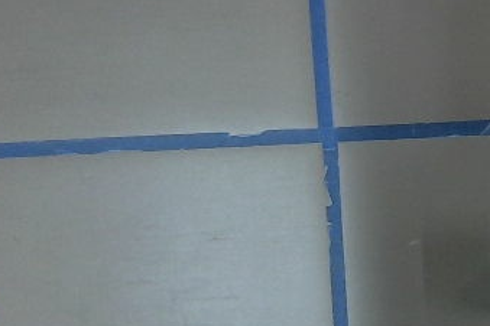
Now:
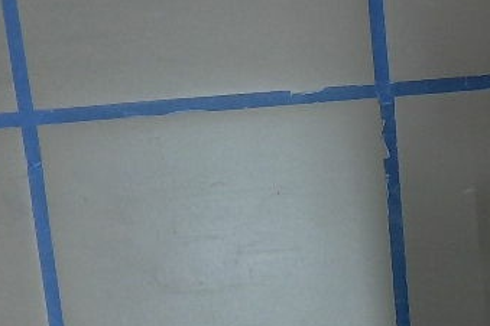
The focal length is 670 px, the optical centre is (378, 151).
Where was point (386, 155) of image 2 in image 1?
[329, 202]
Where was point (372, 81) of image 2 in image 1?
[314, 125]
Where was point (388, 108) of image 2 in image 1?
[331, 154]
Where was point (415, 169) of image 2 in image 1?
[359, 218]
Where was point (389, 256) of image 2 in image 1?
[330, 307]
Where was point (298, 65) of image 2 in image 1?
[238, 107]
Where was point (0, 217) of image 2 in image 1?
out of view
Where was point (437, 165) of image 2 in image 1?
[382, 214]
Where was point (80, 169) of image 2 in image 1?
[10, 208]
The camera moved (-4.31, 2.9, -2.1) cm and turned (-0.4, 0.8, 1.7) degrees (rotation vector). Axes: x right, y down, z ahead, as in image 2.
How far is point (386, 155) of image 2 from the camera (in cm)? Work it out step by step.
Same point in image 1: (329, 202)
Lens distortion: small
With the camera's turn undone = (329, 202) rotated by (0.4, -0.8, -1.7) degrees = (321, 199)
Disparity in x = 321 - 386 = -65 px
Pixels from centre = 321 - 378 = -57 px
Depth = (focal length · move right - pixels from centre · move ahead) / disparity = (670 · (-4.31) - (-57) · (-2.1)) / (-65) = (-2887.7 - 119.7) / (-65) = -3007.4 / (-65) = 46.3 cm
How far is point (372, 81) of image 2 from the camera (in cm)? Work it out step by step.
Same point in image 1: (314, 125)
Lens distortion: small
With the camera's turn undone = (314, 125) rotated by (0.4, -0.8, -1.7) degrees = (304, 122)
Disparity in x = 304 - 372 = -68 px
Pixels from centre = 304 - 378 = -74 px
Depth = (focal length · move right - pixels from centre · move ahead) / disparity = (670 · (-4.31) - (-74) · (-2.1)) / (-68) = (-2887.7 - 155.4) / (-68) = -3043.1 / (-68) = 44.8 cm
